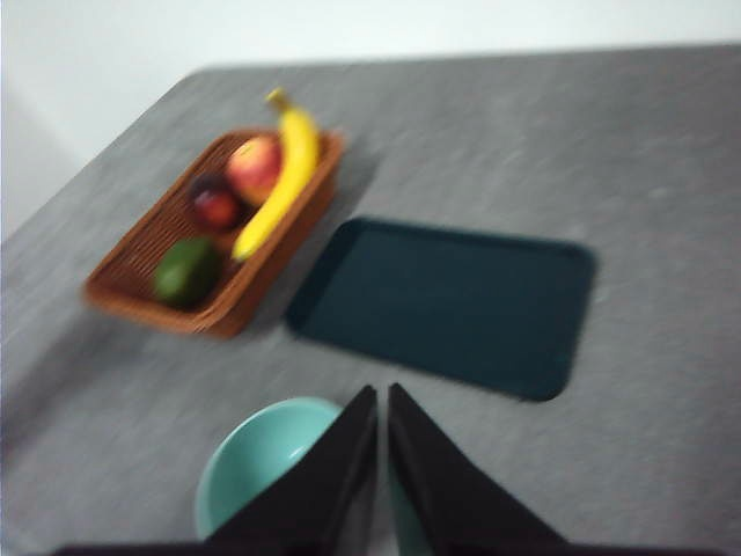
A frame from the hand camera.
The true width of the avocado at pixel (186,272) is 7.6 cm.
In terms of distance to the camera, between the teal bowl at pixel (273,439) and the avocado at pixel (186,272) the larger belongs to the avocado.
